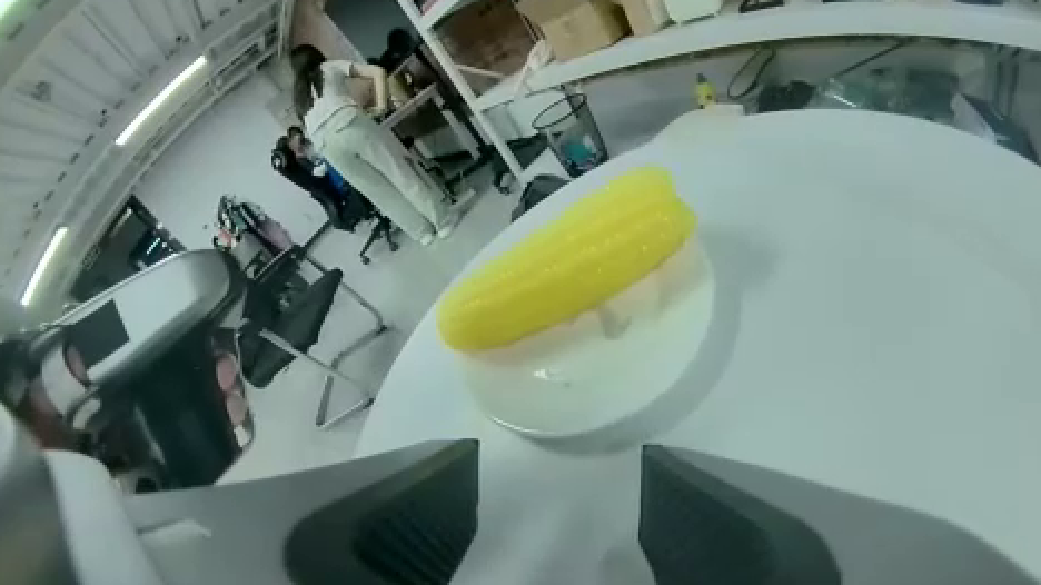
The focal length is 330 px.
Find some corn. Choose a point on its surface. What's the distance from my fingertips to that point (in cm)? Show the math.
Where the fingertips would meet: at (540, 440), depth ~ 10.7 cm
Corn: at (570, 256), depth ~ 15.0 cm
Forward = object depth - fingertip depth = 15.0 - 10.7 = 4.3 cm
Right of the fingertips ~ 1.1 cm
Down from the fingertips ~ -6.5 cm
Straight-line distance = sqrt(forward**2 + right**2 + down**2) = sqrt(4.3**2 + 1.1**2 + (-6.5)**2) = 7.9 cm
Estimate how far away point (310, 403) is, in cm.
154.8
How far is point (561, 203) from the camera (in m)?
0.278
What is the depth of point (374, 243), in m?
2.678
